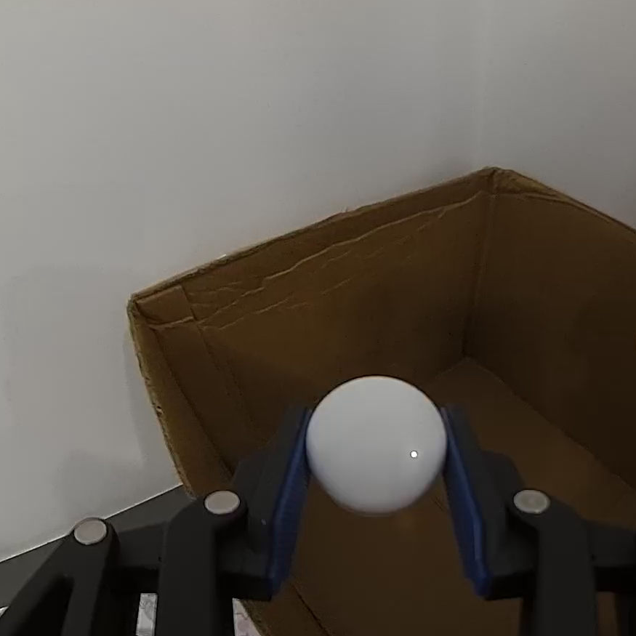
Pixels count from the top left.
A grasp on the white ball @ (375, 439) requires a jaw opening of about 3.3 cm.
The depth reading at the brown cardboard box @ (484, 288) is 38.4 cm.
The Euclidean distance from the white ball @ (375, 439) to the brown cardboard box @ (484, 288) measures 30.6 cm.
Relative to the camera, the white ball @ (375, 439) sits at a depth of 9.7 cm.
